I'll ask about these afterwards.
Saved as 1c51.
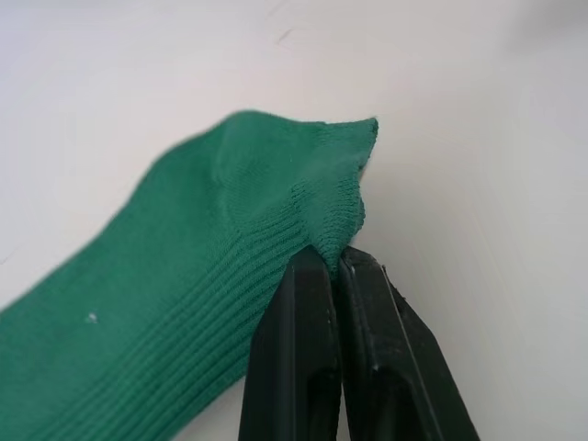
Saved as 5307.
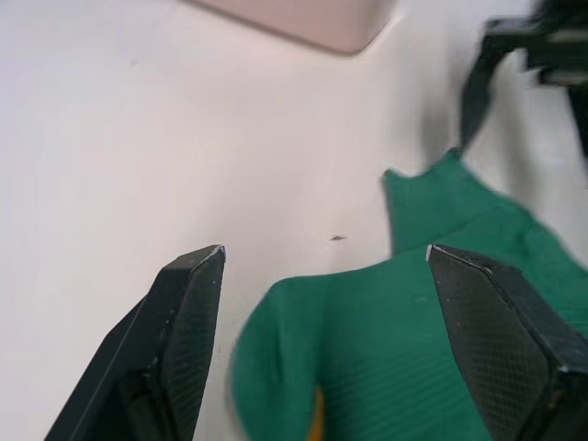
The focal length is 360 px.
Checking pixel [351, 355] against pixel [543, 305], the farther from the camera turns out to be pixel [351, 355].
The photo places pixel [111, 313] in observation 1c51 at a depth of 11.0 cm.
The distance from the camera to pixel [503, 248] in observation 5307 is 21.9 cm.
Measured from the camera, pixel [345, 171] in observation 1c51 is 11.3 cm away.
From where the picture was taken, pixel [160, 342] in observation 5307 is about 6.0 cm away.
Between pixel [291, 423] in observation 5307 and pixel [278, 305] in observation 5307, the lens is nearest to pixel [291, 423] in observation 5307.
